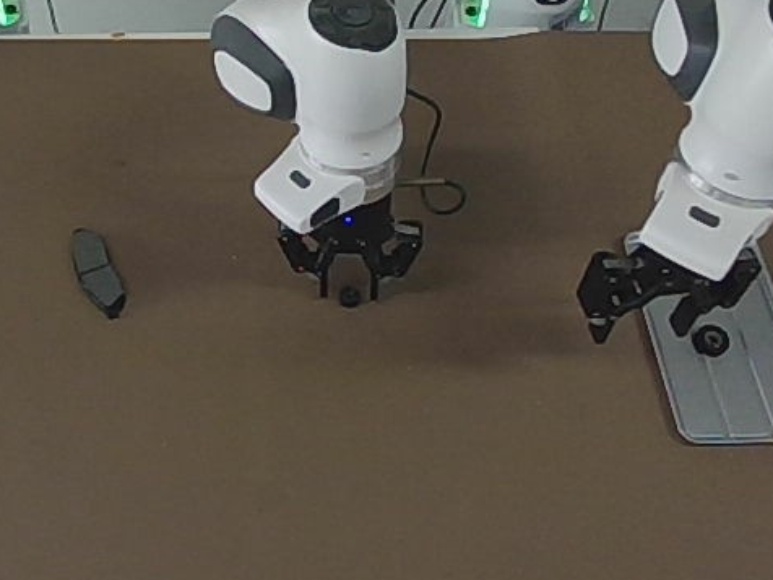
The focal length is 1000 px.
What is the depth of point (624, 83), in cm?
120.2
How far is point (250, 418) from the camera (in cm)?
94.3
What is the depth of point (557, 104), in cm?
117.5
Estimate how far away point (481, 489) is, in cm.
90.3
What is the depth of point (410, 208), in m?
1.10
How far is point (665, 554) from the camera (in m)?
0.87
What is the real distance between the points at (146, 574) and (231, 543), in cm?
7.7
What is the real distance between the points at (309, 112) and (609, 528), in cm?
45.8
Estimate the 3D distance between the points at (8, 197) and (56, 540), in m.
0.39
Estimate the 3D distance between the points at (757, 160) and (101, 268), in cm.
61.3
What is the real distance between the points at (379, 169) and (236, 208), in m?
0.28
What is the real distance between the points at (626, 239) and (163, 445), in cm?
53.6
